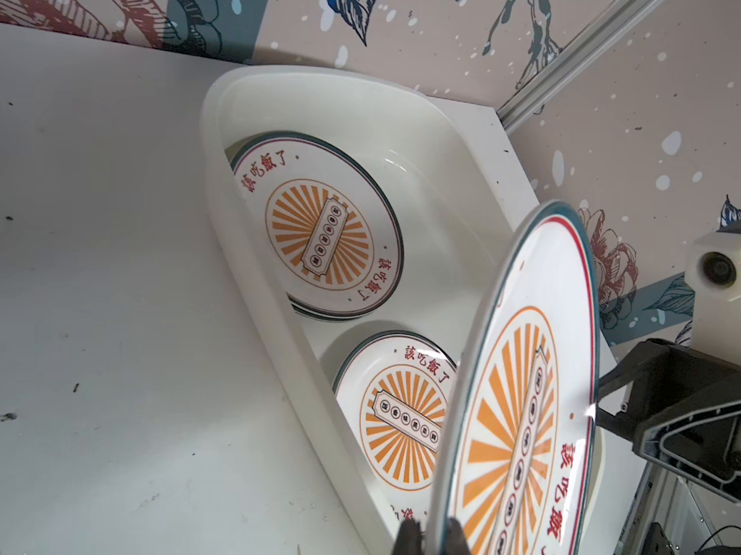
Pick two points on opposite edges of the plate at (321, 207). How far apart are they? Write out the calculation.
Physical size ≈ 18.0 cm
Opposite edges: (286, 132), (366, 313)
Apparent size = √((366 − 286)² + (313 − 132)²) = 198 px
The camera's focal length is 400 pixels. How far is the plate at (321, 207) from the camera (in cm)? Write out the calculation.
Depth = focal length × physical size / apparent size = 400 × 18.0 / 198 = 36.4 cm
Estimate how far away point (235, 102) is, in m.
0.302
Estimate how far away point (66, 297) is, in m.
0.256
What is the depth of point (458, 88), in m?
0.695
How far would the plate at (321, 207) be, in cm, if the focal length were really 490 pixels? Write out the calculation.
Depth = focal length × physical size / apparent size = 490 × 18.0 / 198 = 44.5 cm
